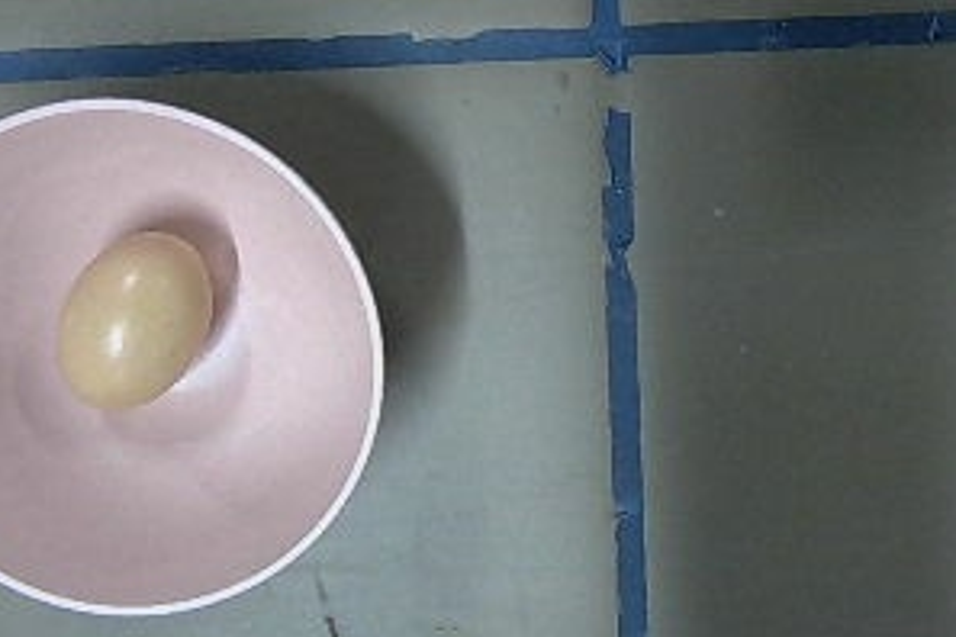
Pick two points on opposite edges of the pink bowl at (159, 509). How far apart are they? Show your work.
Real size ≈ 14.9 cm
Edges: (119, 101), (119, 612)
Size in the image = 612 - 101 = 511 px
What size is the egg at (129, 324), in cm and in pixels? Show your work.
Real size ≈ 5.4 cm
Edges: (70, 384), (198, 257)
Size in the image = sqrt((198 - 70)^2 + (384 - 257)^2) = 180 px
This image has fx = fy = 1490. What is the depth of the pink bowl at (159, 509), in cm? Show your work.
Depth = focal length * real size / size in the image = 1490 * 14.9 / 511 = 43.4 cm
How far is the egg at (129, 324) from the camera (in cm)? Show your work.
Depth = focal length * real size / size in the image = 1490 * 5.4 / 180 = 44.7 cm
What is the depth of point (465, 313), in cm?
49.0
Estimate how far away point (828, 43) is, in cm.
47.5
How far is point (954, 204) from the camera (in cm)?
48.4
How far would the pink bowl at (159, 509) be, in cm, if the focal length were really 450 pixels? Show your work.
Depth = focal length * real size / size in the image = 450 * 14.9 / 511 = 13.1 cm
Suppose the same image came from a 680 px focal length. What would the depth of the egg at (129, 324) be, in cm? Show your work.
Depth = focal length * real size / size in the image = 680 * 5.4 / 180 = 20.4 cm
